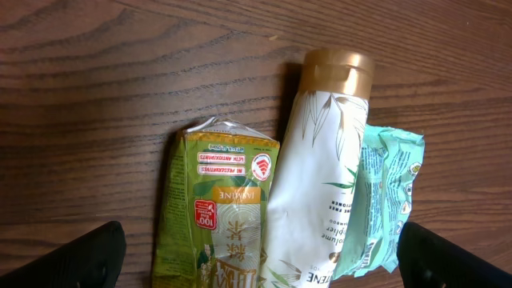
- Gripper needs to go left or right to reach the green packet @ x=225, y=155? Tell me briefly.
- To grasp the green packet @ x=225, y=155, the jaws have to slide left.
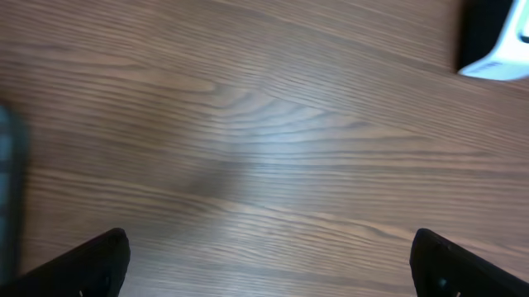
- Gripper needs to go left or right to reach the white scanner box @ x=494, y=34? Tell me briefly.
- To grasp the white scanner box @ x=494, y=34, the jaws have to slide right.
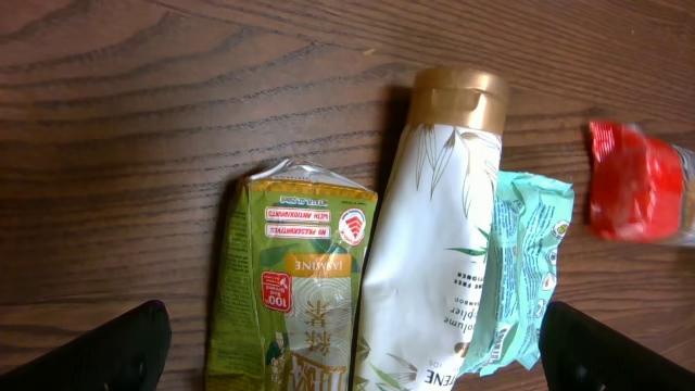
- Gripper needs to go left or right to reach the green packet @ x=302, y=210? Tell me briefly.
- To grasp the green packet @ x=302, y=210, the jaws have to slide left.
